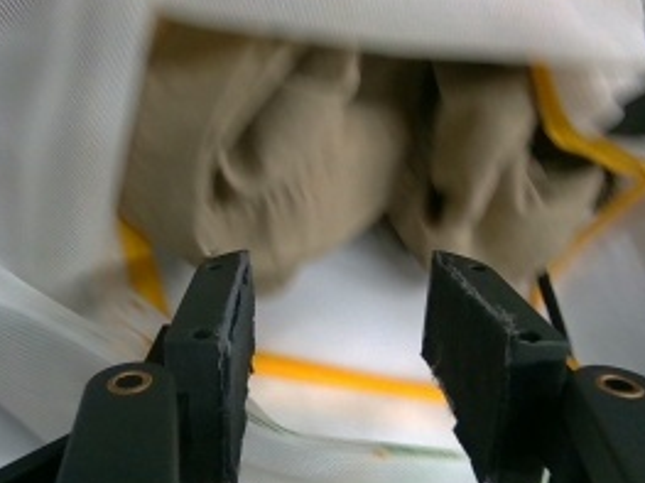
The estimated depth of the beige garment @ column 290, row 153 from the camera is 5 in.
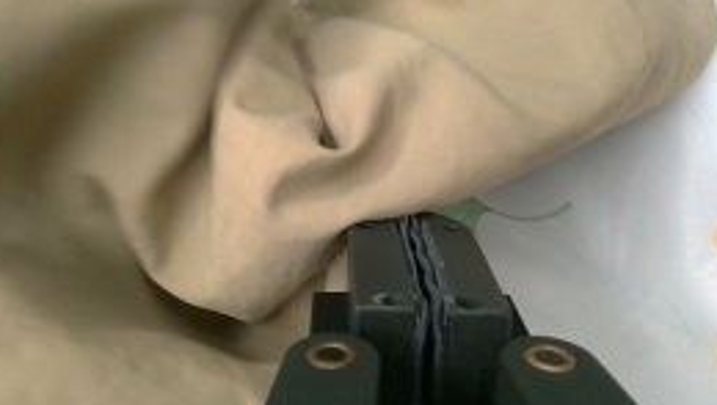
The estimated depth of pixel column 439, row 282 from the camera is 3 in.
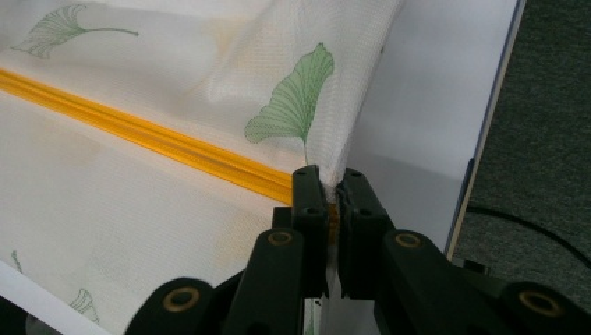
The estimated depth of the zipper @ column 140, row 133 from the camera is 6 in.
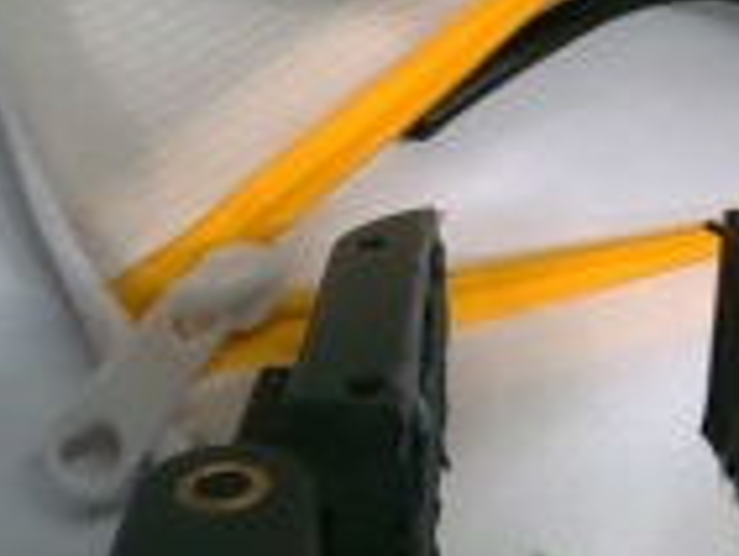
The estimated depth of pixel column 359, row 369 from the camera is 3 in.
